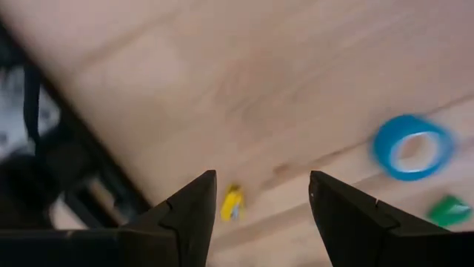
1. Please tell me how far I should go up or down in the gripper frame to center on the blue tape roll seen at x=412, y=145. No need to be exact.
Down: 0.03 metres
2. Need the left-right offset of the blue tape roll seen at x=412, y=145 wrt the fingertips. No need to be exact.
Right: 0.16 metres
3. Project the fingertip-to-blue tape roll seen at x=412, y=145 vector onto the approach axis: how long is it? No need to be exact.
0.12 metres
